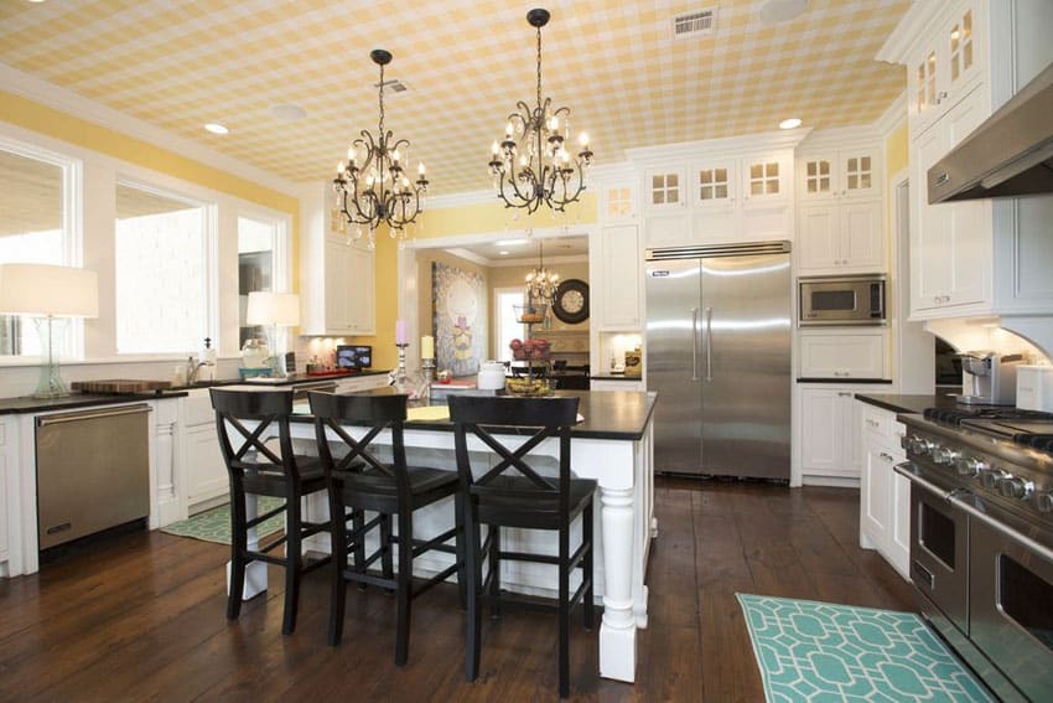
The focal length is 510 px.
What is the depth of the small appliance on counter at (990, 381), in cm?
230.9
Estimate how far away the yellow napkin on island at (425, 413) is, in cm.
232.2
